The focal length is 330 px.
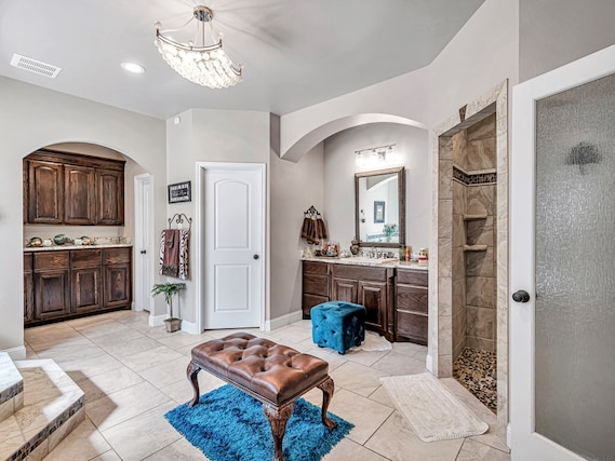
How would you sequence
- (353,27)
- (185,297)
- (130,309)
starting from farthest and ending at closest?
(130,309) > (185,297) > (353,27)

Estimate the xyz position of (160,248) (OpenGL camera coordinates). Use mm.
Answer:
(-1896, -240, -4345)

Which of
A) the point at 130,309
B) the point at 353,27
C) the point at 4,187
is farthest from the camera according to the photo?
the point at 130,309

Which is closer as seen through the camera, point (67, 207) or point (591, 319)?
point (591, 319)

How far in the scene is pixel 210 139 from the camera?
405 cm

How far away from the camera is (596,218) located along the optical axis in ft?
4.92

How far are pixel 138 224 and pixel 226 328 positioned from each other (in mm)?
2159

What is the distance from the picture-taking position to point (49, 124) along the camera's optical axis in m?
3.55

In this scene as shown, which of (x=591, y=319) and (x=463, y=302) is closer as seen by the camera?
(x=591, y=319)

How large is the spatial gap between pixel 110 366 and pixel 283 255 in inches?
84.9

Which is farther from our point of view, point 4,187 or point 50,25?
point 4,187

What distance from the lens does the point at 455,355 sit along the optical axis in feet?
10.2

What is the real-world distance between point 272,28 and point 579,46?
1.93 metres

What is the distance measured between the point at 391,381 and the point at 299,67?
2.89m

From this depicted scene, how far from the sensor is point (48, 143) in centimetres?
356

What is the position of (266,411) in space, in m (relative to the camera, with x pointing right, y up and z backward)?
(-0.22, -1.00, -1.83)

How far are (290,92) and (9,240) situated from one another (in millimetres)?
3120

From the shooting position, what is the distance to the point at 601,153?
149cm

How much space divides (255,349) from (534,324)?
169 centimetres

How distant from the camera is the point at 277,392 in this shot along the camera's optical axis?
1.79 m

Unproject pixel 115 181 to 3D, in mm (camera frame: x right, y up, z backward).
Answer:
(-2931, 743, -5153)

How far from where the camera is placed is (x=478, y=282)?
3368mm

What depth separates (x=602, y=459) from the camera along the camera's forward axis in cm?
146
